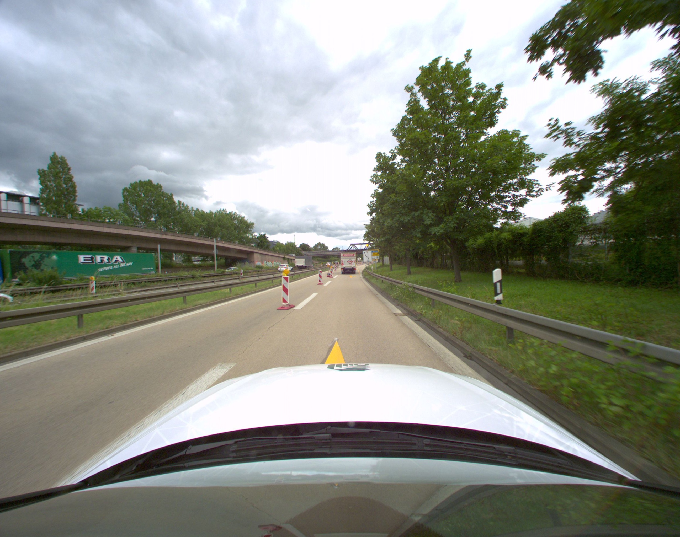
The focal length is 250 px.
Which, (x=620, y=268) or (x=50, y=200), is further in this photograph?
(x=50, y=200)

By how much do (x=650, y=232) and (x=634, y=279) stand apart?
166cm

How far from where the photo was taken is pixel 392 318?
25.1 feet

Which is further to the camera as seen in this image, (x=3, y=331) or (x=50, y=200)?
(x=50, y=200)

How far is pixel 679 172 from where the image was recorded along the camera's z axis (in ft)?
24.7

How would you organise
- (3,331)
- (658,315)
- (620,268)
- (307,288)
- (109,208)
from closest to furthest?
(658,315) → (3,331) → (620,268) → (307,288) → (109,208)

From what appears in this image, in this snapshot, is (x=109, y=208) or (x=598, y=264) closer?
(x=598, y=264)

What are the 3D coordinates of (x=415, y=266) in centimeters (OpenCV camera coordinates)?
(1151, -3, 4146)

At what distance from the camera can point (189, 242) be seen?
49.8 metres

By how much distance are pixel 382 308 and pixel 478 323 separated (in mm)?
4238

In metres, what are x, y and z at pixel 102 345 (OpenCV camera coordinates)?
(-5.05, 1.61, 5.30)

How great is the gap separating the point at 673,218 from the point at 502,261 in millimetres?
9674

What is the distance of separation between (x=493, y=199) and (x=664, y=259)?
671 cm

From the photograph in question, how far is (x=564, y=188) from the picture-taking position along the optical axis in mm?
4181

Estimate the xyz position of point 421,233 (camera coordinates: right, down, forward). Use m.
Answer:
(4.41, -1.90, 14.67)

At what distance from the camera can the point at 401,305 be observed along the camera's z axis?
9.84 metres

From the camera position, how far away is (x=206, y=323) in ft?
24.1

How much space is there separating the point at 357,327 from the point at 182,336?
13.6 feet

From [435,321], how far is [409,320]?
1.02 m

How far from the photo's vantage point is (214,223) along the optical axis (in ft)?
252

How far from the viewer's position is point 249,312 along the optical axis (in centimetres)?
900

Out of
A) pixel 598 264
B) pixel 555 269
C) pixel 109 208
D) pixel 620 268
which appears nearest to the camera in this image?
pixel 620 268

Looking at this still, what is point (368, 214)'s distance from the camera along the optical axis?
50.3 feet
